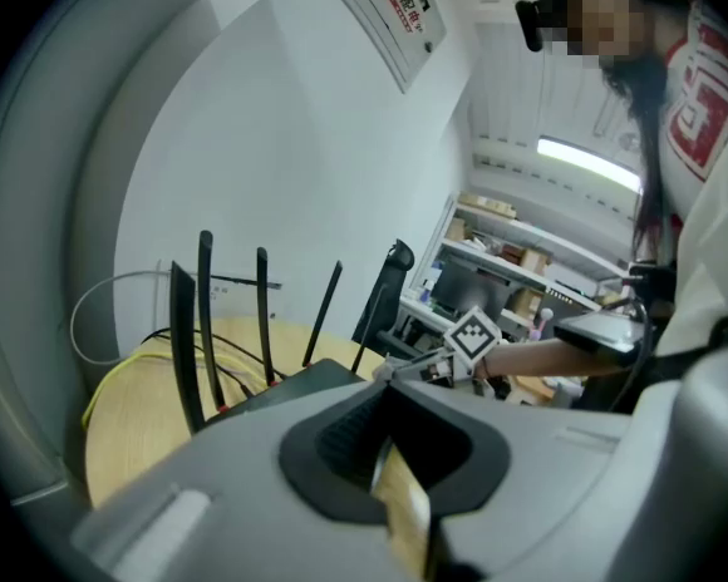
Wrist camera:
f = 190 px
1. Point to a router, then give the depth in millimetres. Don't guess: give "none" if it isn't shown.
column 300, row 380, 266 mm
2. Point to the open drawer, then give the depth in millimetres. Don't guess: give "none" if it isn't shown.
none
